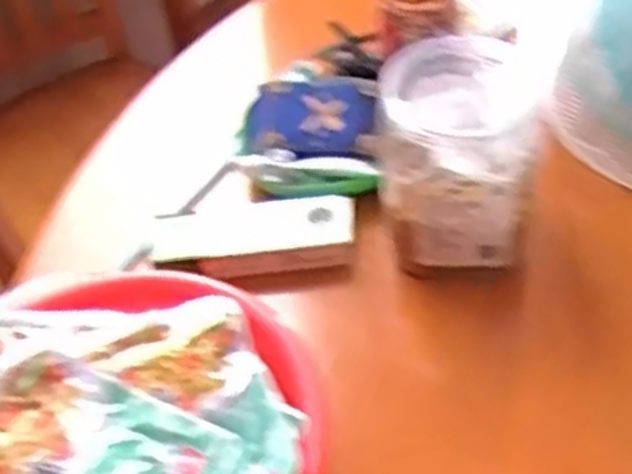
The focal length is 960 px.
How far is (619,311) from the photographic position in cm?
65.0

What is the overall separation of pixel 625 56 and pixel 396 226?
0.697ft

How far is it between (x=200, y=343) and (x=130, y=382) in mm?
45

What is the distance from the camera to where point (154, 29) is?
148.5cm

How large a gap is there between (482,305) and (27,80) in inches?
37.98

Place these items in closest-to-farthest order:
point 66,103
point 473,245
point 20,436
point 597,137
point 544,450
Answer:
1. point 20,436
2. point 544,450
3. point 473,245
4. point 597,137
5. point 66,103

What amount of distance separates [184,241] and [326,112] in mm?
154

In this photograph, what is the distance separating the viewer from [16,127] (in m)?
1.35

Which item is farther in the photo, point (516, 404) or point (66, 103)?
point (66, 103)

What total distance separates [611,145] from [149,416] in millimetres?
399

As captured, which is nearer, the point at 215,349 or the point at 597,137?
the point at 215,349

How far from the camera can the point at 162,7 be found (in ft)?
4.88

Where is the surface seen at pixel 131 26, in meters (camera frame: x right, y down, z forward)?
(-0.275, -0.315, 1.444)

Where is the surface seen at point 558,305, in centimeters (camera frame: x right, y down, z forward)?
(16.8, 4.8, 65.7)

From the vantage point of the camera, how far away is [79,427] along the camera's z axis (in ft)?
1.70

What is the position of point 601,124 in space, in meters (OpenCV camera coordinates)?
(0.213, -0.084, 0.710)

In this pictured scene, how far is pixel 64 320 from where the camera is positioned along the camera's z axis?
57.8 centimetres

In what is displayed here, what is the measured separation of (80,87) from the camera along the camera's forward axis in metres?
1.40

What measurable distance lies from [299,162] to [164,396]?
0.867ft

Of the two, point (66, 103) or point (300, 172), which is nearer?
point (300, 172)

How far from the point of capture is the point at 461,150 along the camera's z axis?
613 mm

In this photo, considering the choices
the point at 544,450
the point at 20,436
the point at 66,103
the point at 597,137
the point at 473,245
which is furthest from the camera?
the point at 66,103

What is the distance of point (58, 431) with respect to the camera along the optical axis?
518 millimetres
